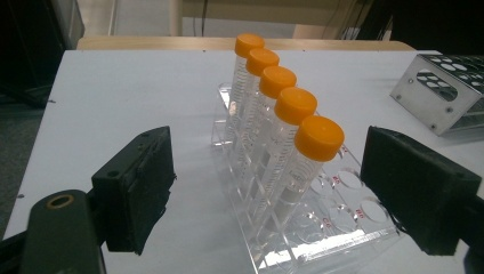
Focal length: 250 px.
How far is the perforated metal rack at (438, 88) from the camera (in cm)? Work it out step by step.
True span ≈ 11.8 cm
Opposite edges: (437, 55), (437, 134)
Span in the image = 134 - 55 = 79 px
Depth = focal length * true span / span in the image = 250 * 11.8 / 79 = 37.3 cm
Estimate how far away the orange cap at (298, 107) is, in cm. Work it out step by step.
True span ≈ 1.9 cm
Opposite edges: (278, 97), (311, 114)
Span in the image = sqrt((311 - 278)^2 + (114 - 97)^2) = 37 px
Depth = focal length * true span / span in the image = 250 * 1.9 / 37 = 12.8 cm
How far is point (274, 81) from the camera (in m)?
0.139
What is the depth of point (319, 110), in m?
0.346
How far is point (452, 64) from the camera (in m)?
0.350
